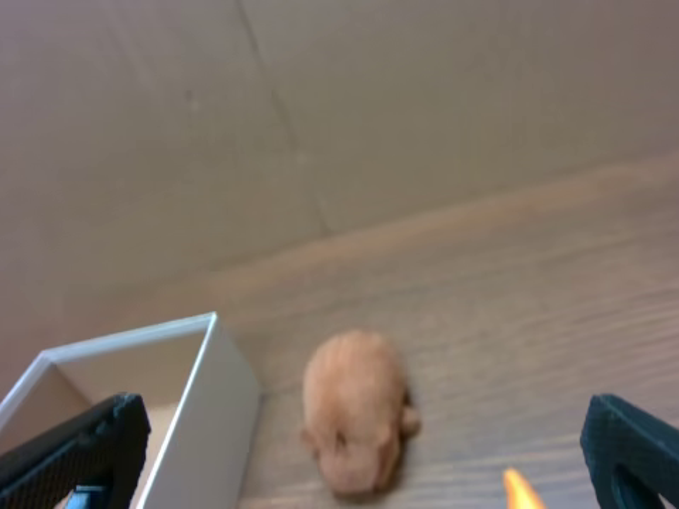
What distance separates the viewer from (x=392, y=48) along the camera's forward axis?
1.715 ft

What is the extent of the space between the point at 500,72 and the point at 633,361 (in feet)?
1.16

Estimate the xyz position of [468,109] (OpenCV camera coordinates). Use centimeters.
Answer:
(16.0, -17.9, 55.9)

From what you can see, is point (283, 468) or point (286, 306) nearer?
point (283, 468)

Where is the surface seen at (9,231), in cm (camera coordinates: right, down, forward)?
(-47.0, -3.3, 66.8)

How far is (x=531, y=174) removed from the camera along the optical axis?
0.60 meters

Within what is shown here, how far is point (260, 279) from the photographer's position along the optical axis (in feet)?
2.06

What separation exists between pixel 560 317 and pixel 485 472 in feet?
0.54

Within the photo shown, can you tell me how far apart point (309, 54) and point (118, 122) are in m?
0.25

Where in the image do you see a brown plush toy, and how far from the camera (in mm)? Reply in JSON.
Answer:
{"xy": [355, 410], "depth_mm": 310}

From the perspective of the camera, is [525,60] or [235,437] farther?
[525,60]

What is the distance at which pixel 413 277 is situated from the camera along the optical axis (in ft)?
1.72

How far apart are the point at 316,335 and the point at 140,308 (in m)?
0.31

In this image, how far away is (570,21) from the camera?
1.645 feet

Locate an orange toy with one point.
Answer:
(519, 491)

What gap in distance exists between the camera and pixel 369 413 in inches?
12.30

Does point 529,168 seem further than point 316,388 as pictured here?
Yes

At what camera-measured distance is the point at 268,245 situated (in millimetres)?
676

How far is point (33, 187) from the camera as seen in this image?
2.061ft
